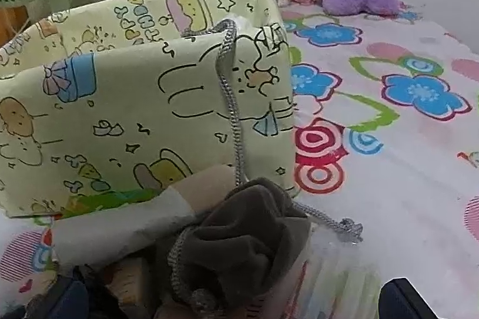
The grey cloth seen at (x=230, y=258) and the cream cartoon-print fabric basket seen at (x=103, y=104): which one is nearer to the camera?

Comparing how far the grey cloth seen at (x=230, y=258) and the cream cartoon-print fabric basket seen at (x=103, y=104) are from the camera, the nearer is the grey cloth.

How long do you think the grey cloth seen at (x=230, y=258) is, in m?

Taking its longest dimension, the grey cloth seen at (x=230, y=258) measures about 0.056 metres.

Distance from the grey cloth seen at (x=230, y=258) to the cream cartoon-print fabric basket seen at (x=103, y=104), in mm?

Measured in 3D, the distance from the cream cartoon-print fabric basket seen at (x=103, y=104) to the grey cloth seen at (x=230, y=258) is 94 millimetres.

